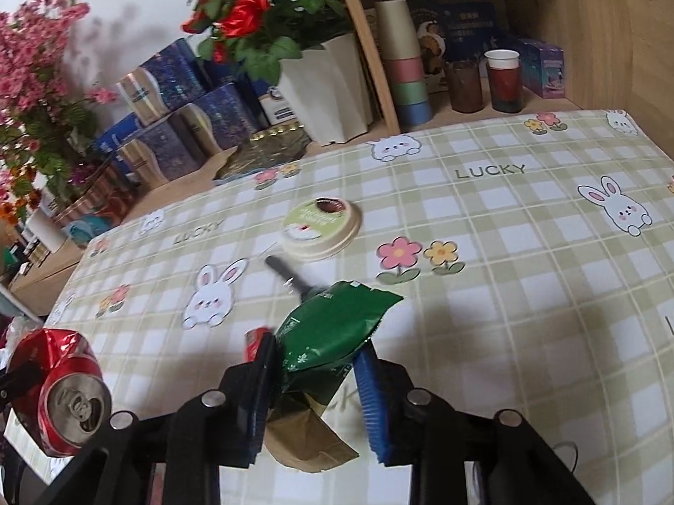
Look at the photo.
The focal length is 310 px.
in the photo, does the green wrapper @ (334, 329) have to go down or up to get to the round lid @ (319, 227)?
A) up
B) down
A
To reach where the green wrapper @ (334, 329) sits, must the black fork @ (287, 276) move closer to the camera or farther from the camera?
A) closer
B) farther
A
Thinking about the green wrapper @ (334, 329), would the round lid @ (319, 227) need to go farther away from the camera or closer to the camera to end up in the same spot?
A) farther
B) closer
B
